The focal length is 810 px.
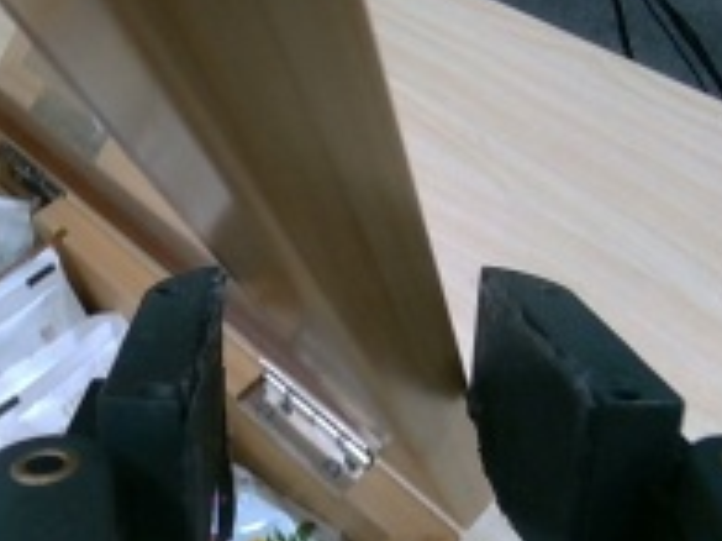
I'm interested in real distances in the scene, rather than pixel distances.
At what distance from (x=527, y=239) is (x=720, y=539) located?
0.29 m

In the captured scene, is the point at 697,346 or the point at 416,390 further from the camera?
the point at 697,346

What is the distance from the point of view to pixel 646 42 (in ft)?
4.80

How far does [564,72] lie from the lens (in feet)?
1.38

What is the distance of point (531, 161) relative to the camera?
0.38 m

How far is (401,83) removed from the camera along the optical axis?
0.41 m

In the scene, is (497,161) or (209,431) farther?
(497,161)

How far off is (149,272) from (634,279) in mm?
201

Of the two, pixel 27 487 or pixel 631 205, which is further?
pixel 631 205

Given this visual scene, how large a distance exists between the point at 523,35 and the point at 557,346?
386 millimetres

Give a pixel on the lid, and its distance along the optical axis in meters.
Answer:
[238, 38], 0.050 meters

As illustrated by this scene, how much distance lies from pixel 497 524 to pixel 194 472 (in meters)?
0.22

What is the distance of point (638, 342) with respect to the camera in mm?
319

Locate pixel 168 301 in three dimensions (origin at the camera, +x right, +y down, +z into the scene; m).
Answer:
(-0.022, 0.004, 0.091)

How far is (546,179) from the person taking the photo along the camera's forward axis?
1.222ft

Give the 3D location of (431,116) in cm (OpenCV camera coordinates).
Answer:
(3.3, -7.4, 39.6)

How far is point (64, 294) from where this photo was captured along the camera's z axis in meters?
0.24

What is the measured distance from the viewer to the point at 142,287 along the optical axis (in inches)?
9.16
